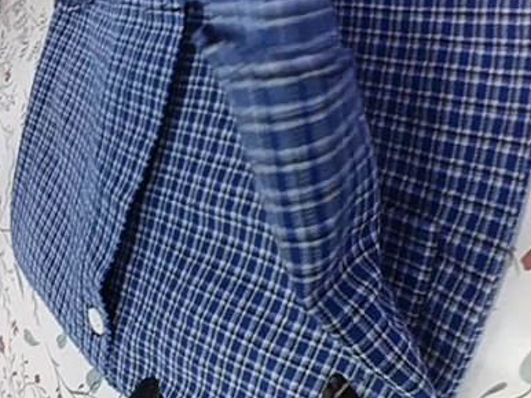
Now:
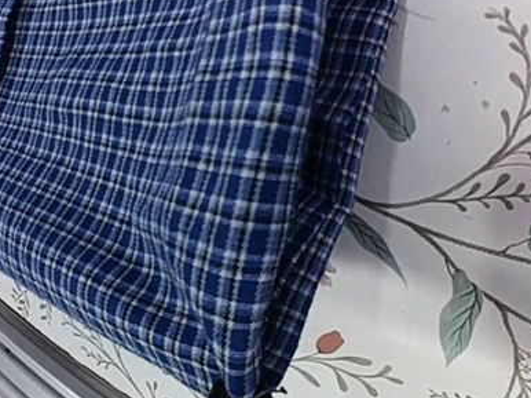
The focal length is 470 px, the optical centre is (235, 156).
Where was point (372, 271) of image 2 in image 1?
out of view
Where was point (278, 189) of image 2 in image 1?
moved
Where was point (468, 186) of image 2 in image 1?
out of view
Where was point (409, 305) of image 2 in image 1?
out of view
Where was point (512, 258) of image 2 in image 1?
out of view
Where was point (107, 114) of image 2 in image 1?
out of view
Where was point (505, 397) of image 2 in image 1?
out of view
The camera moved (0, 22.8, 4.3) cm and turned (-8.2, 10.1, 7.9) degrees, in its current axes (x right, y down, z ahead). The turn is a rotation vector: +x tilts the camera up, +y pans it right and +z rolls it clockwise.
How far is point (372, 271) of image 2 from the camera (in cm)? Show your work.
Match in image 1: out of view, so can't triangulate
Estimated depth ≈ 13.5 cm
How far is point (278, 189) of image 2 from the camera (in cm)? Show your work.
Match in image 1: it moved, so can't triangulate
Estimated depth ≈ 10.1 cm
